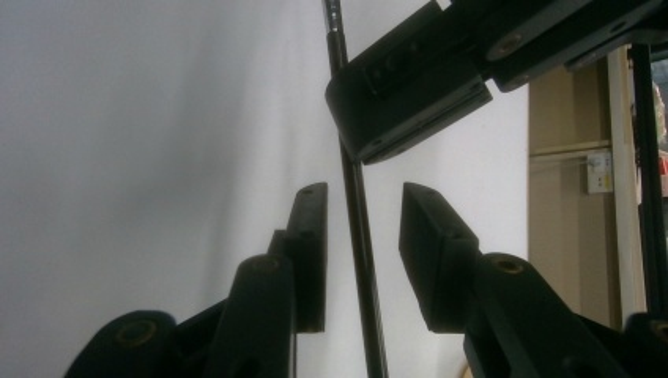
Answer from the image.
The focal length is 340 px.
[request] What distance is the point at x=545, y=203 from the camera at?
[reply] 122.8 centimeters
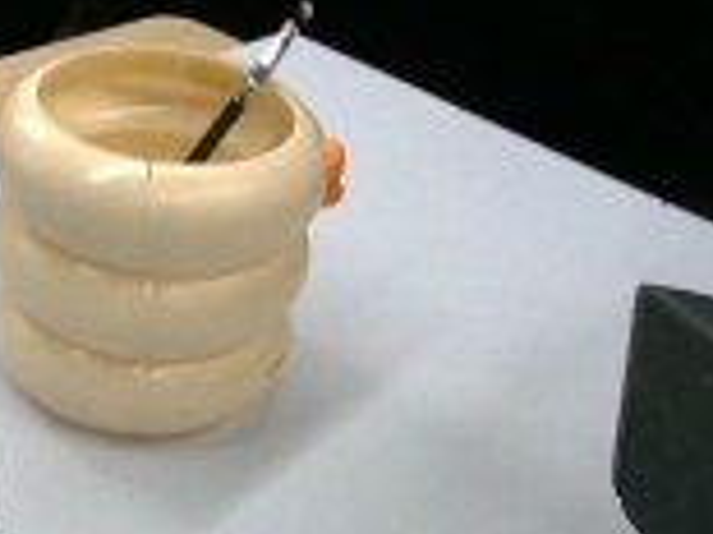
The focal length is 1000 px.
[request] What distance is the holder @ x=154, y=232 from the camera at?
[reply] 26.5 centimeters
